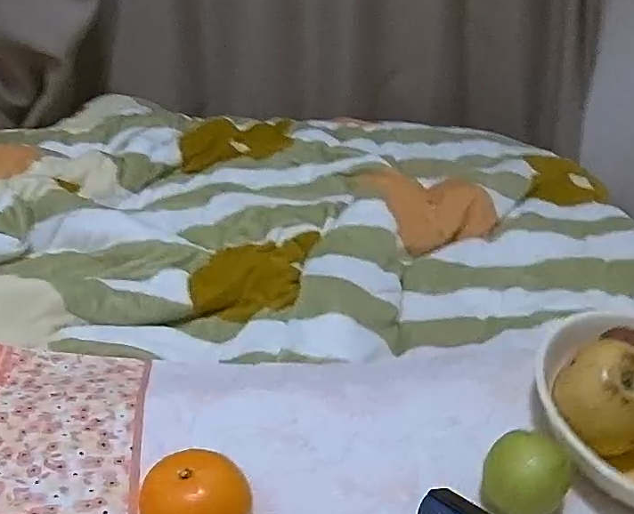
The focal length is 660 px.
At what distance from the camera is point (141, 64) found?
4.602 feet

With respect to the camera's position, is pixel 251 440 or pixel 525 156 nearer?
pixel 251 440

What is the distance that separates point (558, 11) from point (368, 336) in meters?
1.088

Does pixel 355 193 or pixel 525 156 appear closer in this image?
pixel 355 193

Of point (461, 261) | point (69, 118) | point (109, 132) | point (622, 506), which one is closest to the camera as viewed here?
point (622, 506)

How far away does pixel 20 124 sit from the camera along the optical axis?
4.448 feet

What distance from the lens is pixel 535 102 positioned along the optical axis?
1.597 m

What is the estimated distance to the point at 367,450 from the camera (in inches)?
15.82

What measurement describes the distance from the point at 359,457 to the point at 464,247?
0.663 m

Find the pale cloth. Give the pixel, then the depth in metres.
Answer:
(346, 439), 0.409 metres

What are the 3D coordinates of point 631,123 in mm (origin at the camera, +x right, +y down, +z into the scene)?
(685, -302, 1304)

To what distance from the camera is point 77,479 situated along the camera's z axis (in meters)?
0.360

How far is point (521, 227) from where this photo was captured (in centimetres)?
105.8

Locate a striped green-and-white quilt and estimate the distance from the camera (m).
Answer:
(115, 226), 0.930 m

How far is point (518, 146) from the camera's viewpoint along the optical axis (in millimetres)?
1378

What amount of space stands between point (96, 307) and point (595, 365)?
603 mm

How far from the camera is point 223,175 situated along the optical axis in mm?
1150

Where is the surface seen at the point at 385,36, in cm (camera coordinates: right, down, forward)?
(16.9, -50.9, 147.6)

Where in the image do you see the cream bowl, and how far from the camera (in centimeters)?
(564, 419), 39.1 centimeters

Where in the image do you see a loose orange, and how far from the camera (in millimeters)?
[195, 503], 309 millimeters

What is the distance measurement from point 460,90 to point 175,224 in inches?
36.00

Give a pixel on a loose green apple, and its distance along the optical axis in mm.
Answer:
(526, 475), 342 mm
